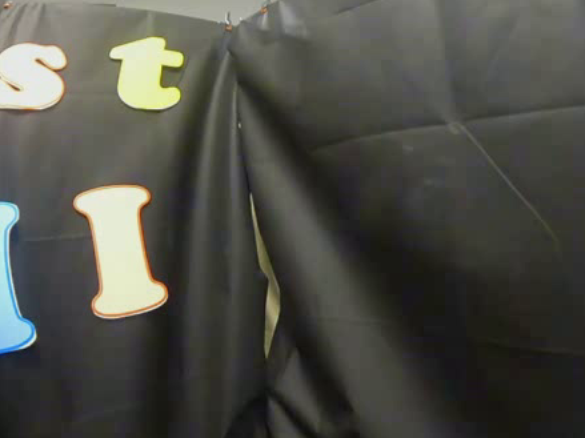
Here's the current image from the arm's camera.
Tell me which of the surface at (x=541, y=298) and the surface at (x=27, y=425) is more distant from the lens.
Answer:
the surface at (x=27, y=425)
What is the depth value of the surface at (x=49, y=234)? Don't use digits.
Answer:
seventy-seven centimetres
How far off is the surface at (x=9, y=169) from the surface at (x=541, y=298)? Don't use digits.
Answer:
ninety-nine centimetres
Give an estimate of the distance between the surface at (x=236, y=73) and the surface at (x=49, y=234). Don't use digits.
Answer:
seventy-two centimetres
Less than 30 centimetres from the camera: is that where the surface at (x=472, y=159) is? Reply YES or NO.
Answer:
NO
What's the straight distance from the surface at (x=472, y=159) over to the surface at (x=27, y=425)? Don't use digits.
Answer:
ninety-four centimetres
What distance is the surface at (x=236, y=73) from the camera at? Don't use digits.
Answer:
one hundred eighteen centimetres
